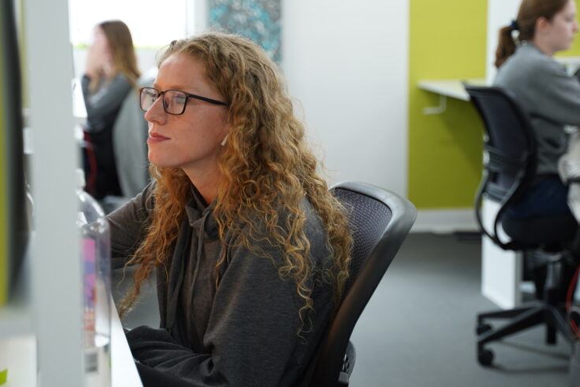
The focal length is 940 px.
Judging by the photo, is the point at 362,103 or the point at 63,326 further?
the point at 362,103

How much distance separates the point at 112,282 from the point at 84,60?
156 inches

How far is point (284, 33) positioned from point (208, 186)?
3.75m

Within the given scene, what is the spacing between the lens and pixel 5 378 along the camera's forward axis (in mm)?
1104

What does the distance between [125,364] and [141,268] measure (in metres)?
0.53

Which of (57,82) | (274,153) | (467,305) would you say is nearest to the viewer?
(57,82)

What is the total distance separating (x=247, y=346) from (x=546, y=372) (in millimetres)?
2111

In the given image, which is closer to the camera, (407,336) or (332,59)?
(407,336)

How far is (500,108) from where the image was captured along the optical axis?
10.3ft

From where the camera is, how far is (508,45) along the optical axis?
361 centimetres

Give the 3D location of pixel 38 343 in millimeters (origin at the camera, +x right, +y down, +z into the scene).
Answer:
(-184, 110, 687)

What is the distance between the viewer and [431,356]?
332 centimetres

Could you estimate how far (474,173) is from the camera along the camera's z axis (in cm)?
546

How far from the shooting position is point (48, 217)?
66 cm

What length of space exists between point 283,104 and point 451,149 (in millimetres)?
3975

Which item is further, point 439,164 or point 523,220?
point 439,164

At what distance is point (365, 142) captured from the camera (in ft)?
17.6

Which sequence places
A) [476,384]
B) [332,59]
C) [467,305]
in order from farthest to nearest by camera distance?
[332,59]
[467,305]
[476,384]

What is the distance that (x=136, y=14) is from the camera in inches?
219

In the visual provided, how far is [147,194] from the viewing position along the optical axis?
5.55ft

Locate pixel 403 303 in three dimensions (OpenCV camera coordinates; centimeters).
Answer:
(48, 46, 397)

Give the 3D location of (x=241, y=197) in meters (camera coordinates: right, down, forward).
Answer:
(-0.07, 0.01, 1.44)

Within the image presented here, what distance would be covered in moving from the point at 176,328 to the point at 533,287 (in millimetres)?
2792
